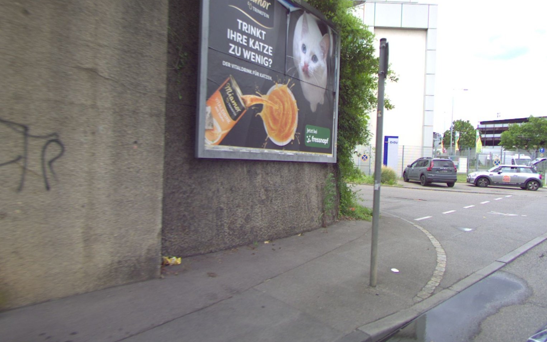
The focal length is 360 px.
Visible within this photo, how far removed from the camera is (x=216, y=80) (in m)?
4.81

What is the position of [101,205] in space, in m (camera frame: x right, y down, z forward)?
(-1.66, 0.32, 3.36)

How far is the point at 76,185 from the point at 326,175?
206 inches

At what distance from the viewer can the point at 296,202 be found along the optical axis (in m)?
6.47

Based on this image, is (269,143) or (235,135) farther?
(269,143)

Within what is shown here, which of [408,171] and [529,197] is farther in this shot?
[408,171]

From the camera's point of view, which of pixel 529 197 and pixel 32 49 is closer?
pixel 32 49

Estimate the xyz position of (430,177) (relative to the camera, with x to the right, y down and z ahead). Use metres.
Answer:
(8.85, 0.34, 20.66)

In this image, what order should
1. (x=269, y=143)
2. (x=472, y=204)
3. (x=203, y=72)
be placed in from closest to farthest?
(x=203, y=72) → (x=269, y=143) → (x=472, y=204)

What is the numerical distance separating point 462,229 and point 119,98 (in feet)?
25.3

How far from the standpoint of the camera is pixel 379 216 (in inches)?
350

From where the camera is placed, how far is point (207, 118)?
4.80m

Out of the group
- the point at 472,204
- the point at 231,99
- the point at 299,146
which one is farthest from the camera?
the point at 472,204

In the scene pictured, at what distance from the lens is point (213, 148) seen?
483 cm

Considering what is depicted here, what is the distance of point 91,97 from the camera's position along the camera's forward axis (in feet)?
10.6

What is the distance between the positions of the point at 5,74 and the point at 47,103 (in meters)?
0.36

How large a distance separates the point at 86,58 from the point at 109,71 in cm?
23

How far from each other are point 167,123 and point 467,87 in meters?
55.3

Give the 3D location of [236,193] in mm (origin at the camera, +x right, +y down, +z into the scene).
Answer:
(-566, 323, 5357)

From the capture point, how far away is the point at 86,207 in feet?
10.7

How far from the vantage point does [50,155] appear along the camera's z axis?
119 inches

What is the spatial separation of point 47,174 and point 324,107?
5.28 meters

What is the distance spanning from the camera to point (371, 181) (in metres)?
22.3
